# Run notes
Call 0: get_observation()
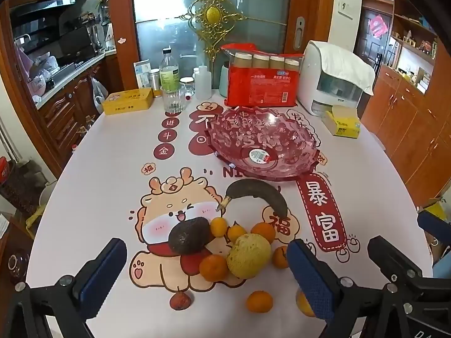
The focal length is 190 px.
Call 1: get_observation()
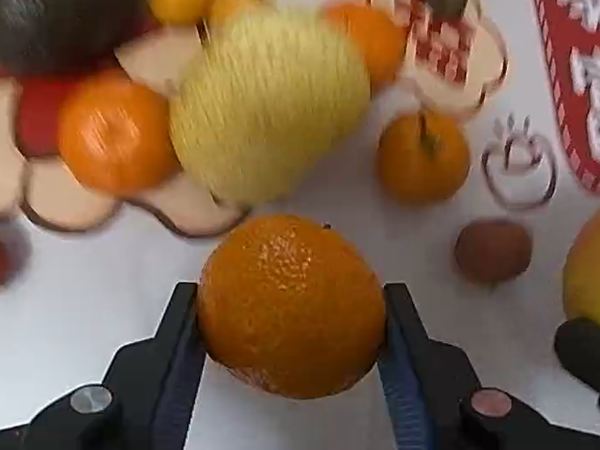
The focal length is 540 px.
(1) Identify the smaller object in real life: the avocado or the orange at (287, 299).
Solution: The orange
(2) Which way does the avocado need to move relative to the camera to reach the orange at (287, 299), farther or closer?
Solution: Closer
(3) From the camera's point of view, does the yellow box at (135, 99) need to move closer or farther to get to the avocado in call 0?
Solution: Closer
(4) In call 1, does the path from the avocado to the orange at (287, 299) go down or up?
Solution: Down
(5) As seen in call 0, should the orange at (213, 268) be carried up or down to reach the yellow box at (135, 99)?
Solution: Up
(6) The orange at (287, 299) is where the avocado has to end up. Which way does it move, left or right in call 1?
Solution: Right
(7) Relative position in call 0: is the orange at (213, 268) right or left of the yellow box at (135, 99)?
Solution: Right
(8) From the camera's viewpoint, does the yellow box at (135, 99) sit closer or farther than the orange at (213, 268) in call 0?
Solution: Farther
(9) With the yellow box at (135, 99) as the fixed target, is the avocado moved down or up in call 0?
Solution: Up
